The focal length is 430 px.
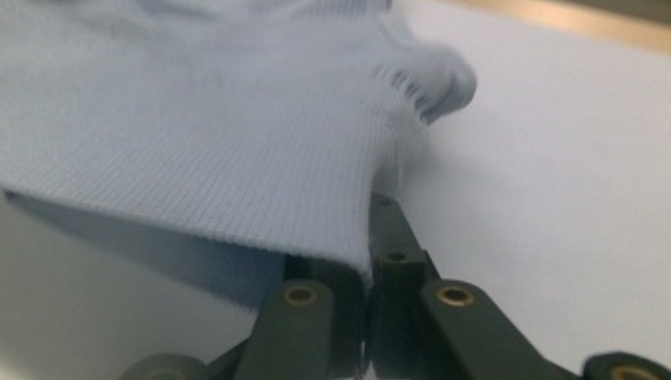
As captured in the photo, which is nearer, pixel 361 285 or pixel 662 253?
pixel 361 285

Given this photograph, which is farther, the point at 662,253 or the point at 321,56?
the point at 321,56

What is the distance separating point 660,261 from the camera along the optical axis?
18.1 centimetres

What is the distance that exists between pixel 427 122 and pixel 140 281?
139mm

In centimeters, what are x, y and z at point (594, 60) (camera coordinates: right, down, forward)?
(16.4, -8.2, 28.4)

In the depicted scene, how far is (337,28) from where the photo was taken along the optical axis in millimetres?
245

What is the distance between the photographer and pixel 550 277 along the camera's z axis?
0.171m

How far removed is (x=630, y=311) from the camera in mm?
164

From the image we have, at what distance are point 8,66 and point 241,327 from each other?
172 mm

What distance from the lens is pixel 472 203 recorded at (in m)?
0.193

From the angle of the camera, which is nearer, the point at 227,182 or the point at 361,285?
the point at 361,285

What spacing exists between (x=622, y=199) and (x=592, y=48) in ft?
0.460

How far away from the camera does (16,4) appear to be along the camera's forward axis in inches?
9.37

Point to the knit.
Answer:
[190,130]

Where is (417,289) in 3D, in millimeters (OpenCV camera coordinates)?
(15, 18, 79)

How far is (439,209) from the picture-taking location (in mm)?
189

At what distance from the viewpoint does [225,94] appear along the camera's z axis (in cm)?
19.2

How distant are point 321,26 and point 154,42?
93 millimetres
